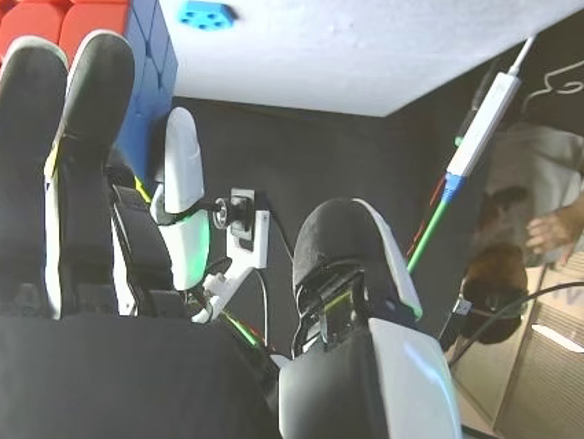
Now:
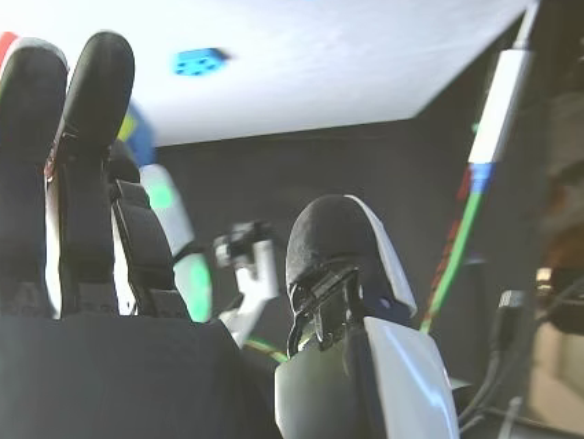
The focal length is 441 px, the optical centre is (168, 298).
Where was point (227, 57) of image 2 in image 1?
[237, 17]
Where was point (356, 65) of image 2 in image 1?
[354, 55]
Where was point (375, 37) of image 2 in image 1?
[383, 33]
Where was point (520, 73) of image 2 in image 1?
[506, 97]
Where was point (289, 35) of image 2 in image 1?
[304, 11]
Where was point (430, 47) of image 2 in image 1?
[427, 54]
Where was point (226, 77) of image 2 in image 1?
[228, 38]
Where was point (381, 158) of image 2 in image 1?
[347, 150]
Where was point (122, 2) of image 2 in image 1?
out of view
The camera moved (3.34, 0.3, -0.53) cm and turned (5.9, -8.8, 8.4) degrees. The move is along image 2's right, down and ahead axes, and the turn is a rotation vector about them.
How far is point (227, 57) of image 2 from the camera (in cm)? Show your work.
Same point in image 1: (237, 17)
Lens distortion: too large to triangulate
Depth ~ 41.6 cm
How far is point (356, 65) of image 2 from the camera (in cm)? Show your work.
Same point in image 1: (354, 55)
Lens distortion: too large to triangulate
Depth ~ 46.7 cm
